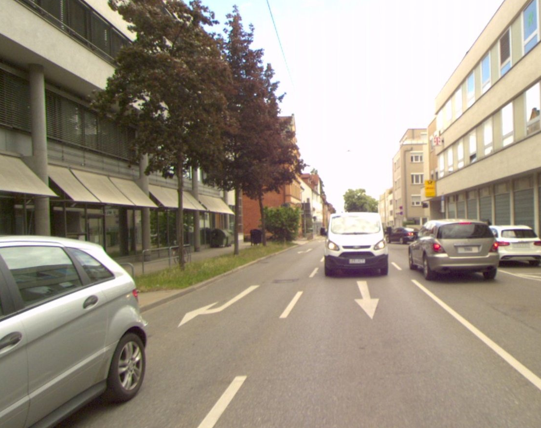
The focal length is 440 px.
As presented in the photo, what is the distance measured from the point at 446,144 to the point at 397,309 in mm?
32111

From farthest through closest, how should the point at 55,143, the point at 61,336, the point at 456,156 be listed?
the point at 456,156 > the point at 55,143 > the point at 61,336

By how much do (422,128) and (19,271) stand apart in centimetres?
5759

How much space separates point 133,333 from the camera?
186 inches

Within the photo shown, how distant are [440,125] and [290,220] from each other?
55.2ft

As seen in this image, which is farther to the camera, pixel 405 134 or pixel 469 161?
pixel 405 134

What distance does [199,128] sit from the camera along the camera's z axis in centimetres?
1496

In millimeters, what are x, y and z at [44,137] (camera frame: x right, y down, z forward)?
(-7004, -2454, 16274)

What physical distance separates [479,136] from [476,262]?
2068 centimetres

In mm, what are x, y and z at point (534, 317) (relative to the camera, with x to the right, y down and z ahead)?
(4584, 1789, 6847)

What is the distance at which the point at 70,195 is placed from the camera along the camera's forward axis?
55.3ft

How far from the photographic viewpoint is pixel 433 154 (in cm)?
4724

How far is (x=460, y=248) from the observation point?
10180 millimetres

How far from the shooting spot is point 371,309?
8390 millimetres

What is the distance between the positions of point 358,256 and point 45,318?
9888mm

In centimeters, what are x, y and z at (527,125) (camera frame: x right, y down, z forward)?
(1267, -438, 1976)

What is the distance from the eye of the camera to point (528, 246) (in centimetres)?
1339

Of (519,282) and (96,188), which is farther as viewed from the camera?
(96,188)

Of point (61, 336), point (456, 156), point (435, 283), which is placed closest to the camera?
point (61, 336)

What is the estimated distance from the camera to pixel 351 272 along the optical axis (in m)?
12.7

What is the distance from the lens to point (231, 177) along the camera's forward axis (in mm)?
22769

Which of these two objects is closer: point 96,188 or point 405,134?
point 96,188

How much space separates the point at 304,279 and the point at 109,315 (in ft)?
33.0
